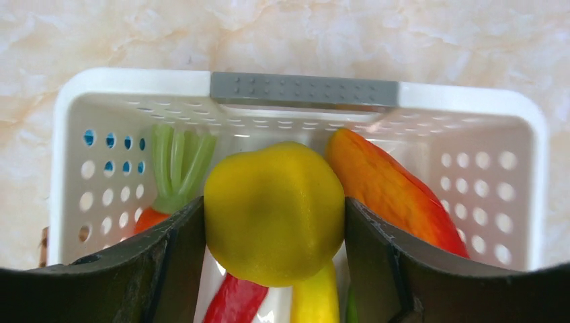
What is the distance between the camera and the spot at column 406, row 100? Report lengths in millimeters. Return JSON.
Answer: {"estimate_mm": 124}
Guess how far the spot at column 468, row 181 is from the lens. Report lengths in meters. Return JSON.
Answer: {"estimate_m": 0.164}
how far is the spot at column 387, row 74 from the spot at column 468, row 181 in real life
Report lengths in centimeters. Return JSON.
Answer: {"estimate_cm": 9.1}
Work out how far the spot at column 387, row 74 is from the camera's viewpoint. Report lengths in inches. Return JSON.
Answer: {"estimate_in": 8.2}
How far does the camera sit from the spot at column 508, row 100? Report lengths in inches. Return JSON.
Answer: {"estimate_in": 4.9}
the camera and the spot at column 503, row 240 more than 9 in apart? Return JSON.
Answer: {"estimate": false}
